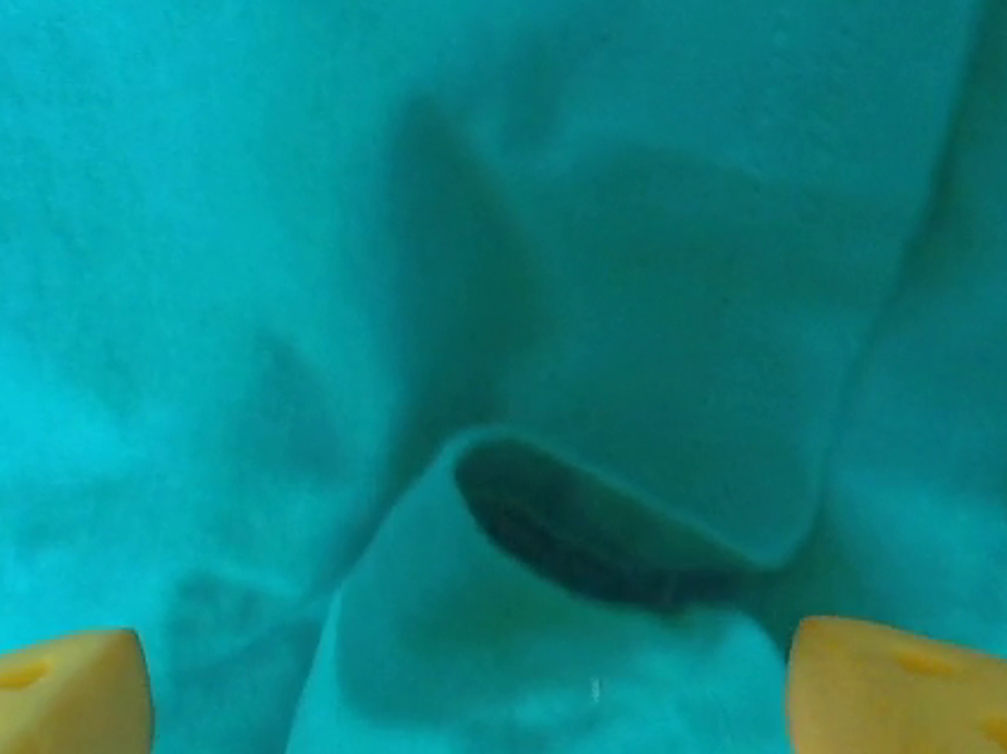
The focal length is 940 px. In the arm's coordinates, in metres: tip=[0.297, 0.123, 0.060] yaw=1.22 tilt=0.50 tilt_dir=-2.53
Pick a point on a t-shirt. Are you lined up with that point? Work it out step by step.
T-shirt: at (289, 172)
Going straight down, the gripper lands at: (572, 541)
Offset right in the picture ≈ -0.037 m
Offset up in the picture ≈ 0.049 m
Picture right, in the arm's axes = (cos(yaw), sin(yaw)) = (cos(1.22), sin(1.22)) = (0.344, 0.939)
Picture up, in the arm's axes = (-sin(yaw), cos(yaw)) = (-0.939, 0.344)
Move = offset right × picture right + offset up × picture up = -0.037 × (0.344, 0.939) + 0.049 × (-0.939, 0.344) = (-0.059, -0.018) m
Target = tip + move = (0.297, 0.123) + (-0.059, -0.018) = (0.238, 0.105) m
Length of the move = √((-0.059)² + (-0.018)²) = 0.062 m
Lined up (within 0.02 m)? 0.062 ≥ 0.02, so no
